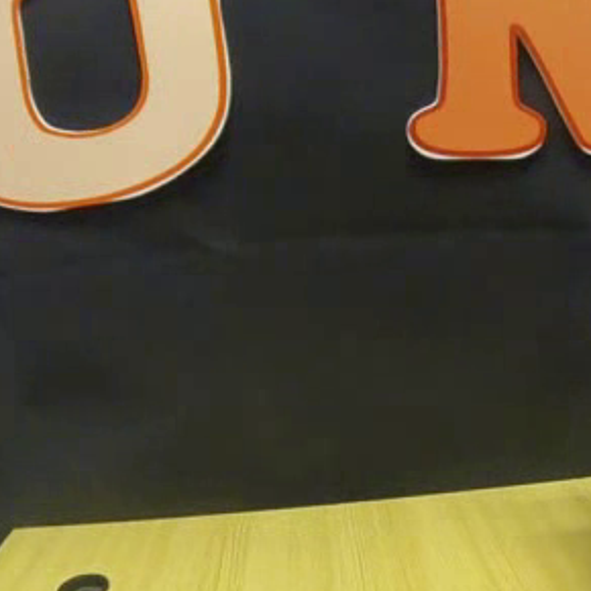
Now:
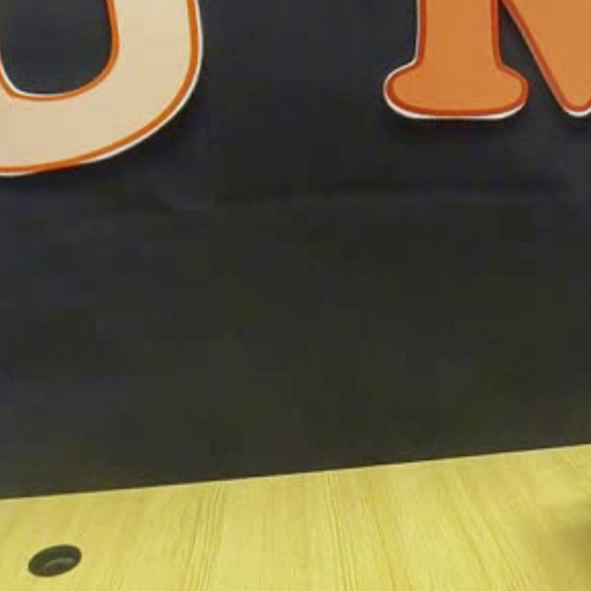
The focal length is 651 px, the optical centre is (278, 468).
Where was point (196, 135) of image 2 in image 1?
[226, 174]
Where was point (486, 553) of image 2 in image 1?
[504, 582]
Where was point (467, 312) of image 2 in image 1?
[486, 348]
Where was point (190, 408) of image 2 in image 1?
[217, 441]
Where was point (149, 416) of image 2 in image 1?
[177, 448]
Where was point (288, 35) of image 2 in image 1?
[313, 77]
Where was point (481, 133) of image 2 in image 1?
[502, 172]
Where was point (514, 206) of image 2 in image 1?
[532, 244]
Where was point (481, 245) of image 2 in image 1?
[500, 282]
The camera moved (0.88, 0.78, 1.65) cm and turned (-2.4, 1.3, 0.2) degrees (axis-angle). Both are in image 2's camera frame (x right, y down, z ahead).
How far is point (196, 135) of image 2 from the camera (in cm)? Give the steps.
Same point in image 1: (226, 174)
Lens distortion: too large to triangulate
Depth ≈ 43.1 cm
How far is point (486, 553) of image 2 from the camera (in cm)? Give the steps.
Same point in image 1: (504, 582)
Lens distortion: too large to triangulate
Depth ≈ 52.9 cm
